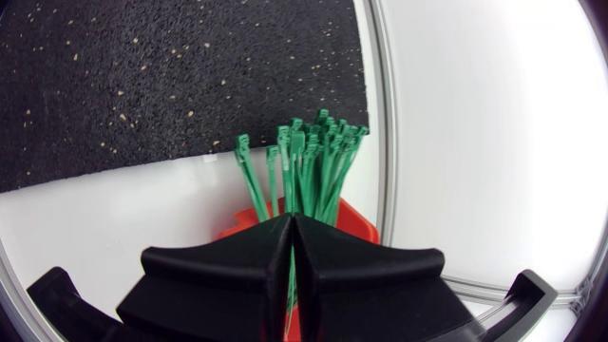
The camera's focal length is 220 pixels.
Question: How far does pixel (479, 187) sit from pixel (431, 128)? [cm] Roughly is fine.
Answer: Somewhere around 18 cm.

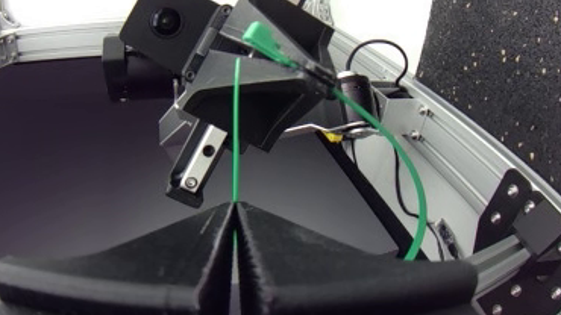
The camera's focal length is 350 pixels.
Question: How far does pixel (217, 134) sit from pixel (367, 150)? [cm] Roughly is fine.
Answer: Somewhere around 53 cm.

